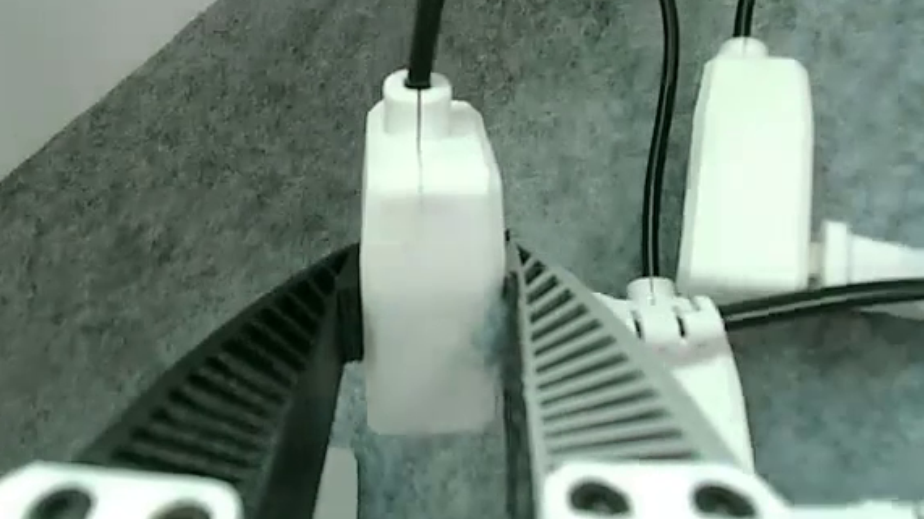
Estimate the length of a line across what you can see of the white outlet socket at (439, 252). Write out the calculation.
Real span ≈ 2.3 cm
Endpoints: (360, 252), (504, 252)
Span in pixels = 504 − 360 = 144 px
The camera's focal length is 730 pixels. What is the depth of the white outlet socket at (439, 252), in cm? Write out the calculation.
Depth = focal length × real span / span in pixels = 730 × 2.3 / 144 = 11.7 cm
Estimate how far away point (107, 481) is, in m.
0.07
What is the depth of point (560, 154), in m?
0.17
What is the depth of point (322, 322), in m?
0.11
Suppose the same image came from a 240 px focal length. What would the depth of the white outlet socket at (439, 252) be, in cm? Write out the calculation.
Depth = focal length × real span / span in pixels = 240 × 2.3 / 144 = 3.8 cm
